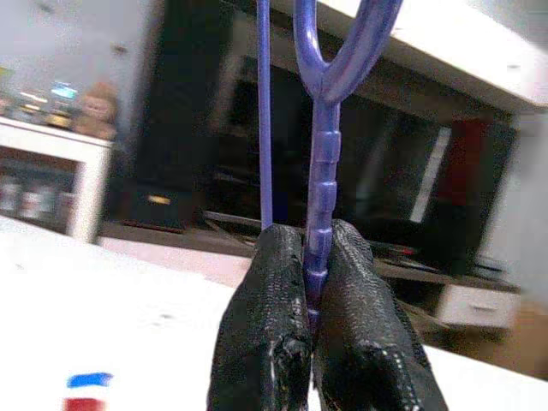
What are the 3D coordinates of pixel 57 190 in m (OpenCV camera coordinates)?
(-0.719, -0.035, 1.146)

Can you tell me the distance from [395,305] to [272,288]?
0.078 ft

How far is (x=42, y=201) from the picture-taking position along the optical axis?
44.79 inches

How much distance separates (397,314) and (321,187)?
3.0 cm

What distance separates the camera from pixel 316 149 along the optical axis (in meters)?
0.07

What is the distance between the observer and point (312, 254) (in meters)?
0.08

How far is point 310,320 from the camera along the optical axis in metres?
0.08

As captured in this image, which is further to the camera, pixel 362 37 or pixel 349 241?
pixel 349 241

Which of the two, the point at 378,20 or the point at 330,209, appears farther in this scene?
the point at 330,209

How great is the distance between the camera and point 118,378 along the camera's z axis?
287 millimetres

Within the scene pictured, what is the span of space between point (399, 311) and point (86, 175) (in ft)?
3.97

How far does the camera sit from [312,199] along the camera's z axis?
7.8cm

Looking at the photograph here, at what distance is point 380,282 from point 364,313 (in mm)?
11

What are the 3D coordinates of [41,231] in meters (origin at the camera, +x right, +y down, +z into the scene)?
(-0.463, 0.061, 0.686)

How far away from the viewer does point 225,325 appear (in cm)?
6.6

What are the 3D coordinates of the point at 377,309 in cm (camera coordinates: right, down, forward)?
(1.9, 2.0, 6.3)

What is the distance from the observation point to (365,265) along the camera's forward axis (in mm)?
75

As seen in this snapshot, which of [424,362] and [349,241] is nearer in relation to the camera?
[424,362]

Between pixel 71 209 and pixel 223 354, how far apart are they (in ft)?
4.22

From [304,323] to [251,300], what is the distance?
0.01 m

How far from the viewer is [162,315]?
15.81 inches
